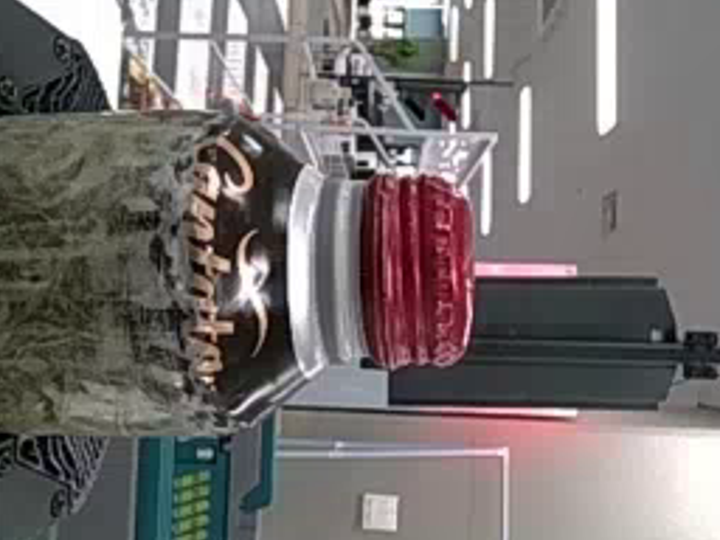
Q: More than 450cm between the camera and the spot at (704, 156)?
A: nope
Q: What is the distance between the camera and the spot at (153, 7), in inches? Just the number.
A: 118.1
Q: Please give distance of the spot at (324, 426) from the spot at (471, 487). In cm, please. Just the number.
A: 57.9
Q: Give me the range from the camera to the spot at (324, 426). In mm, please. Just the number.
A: 2271
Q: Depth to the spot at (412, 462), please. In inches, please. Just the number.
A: 88.3
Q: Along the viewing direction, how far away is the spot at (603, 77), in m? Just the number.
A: 4.490
